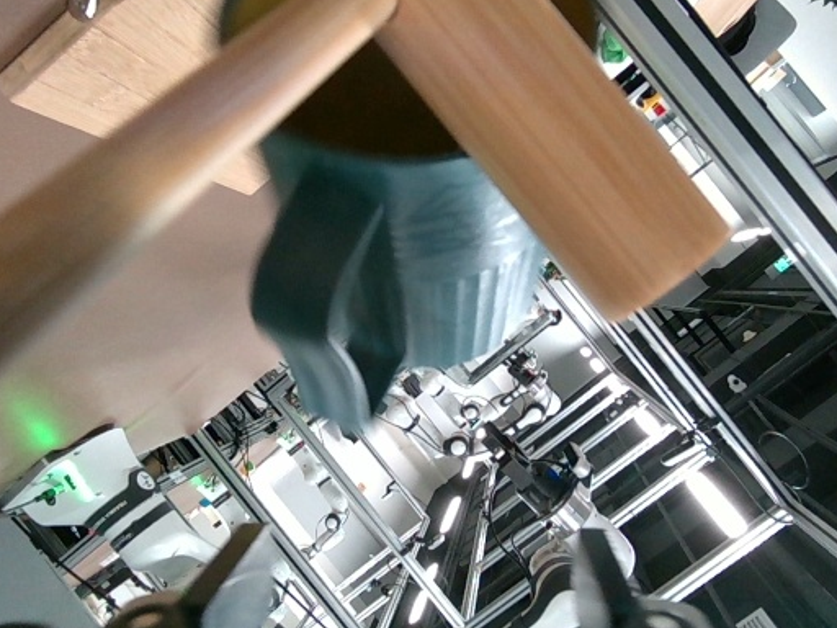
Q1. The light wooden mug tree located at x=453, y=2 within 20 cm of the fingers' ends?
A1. Yep

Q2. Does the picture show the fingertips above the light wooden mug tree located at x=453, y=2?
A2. Nope

